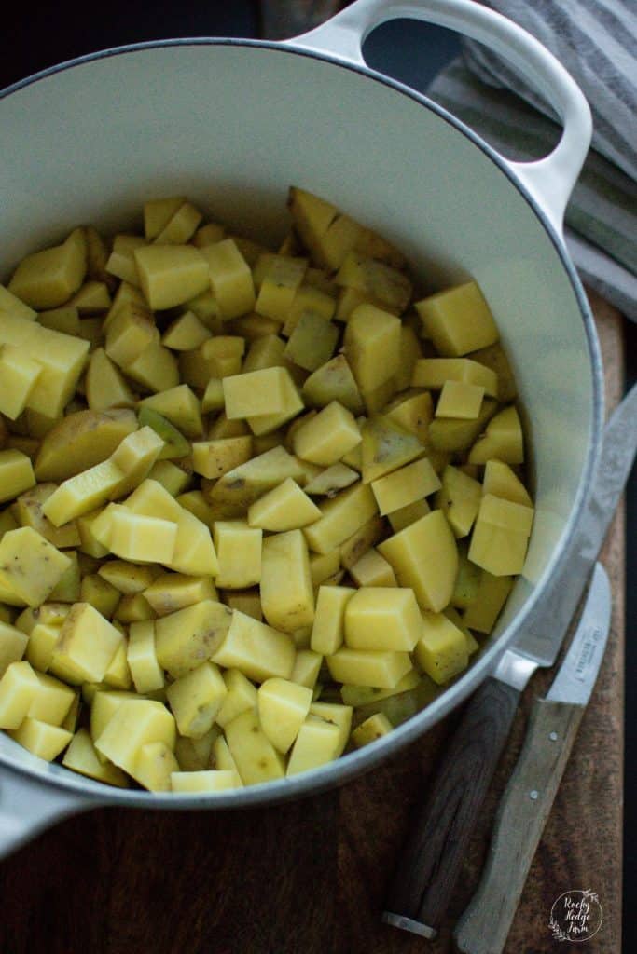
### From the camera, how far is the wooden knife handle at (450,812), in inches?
Approximately 21.3in.

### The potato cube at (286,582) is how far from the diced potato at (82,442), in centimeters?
Approximately 9.4cm.

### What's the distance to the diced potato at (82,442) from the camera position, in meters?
Approximately 0.541m.

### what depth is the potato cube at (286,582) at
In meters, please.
Approximately 0.524m.

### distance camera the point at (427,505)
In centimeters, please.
Approximately 54.6cm.

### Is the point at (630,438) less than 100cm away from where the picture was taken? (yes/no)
Yes.

